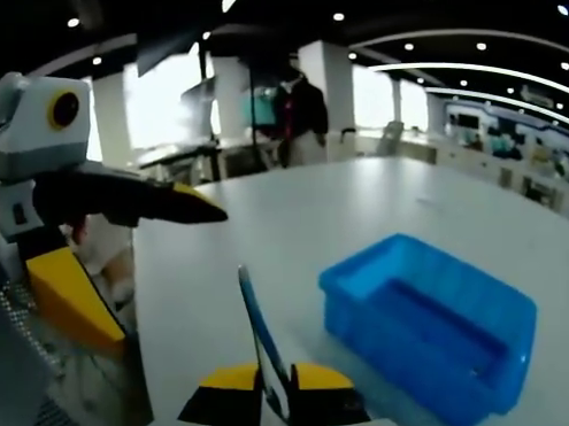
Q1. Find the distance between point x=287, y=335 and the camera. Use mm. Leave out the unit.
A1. 185

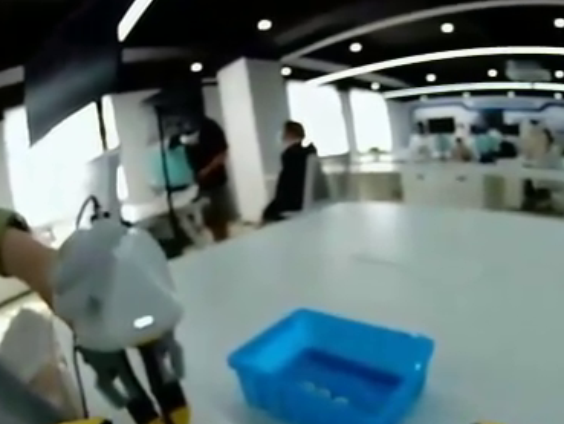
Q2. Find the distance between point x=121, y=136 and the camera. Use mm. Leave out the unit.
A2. 3789

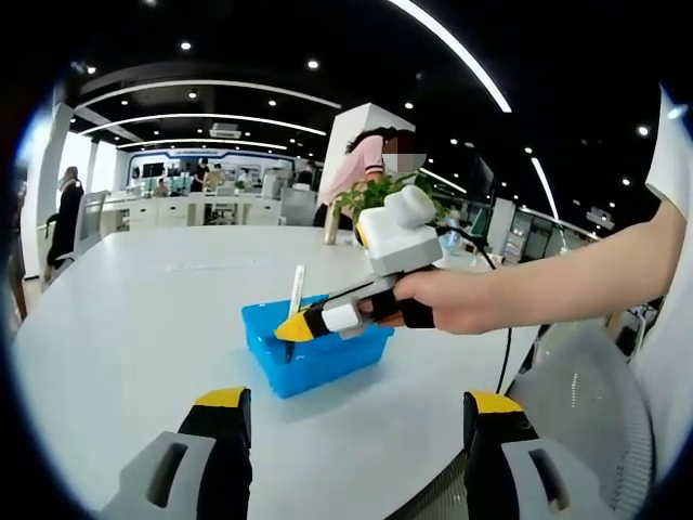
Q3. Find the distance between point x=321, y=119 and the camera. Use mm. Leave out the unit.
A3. 3536

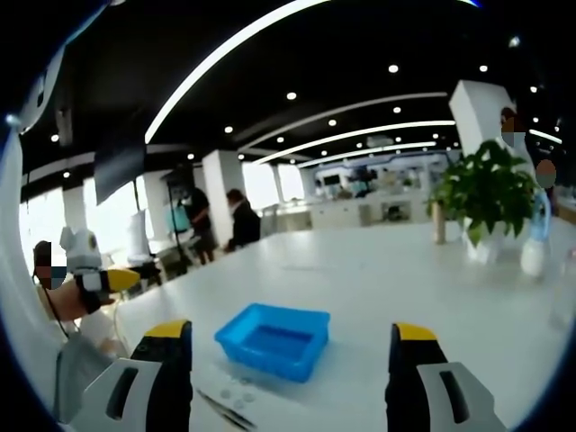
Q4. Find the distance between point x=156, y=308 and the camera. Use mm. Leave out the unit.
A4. 478

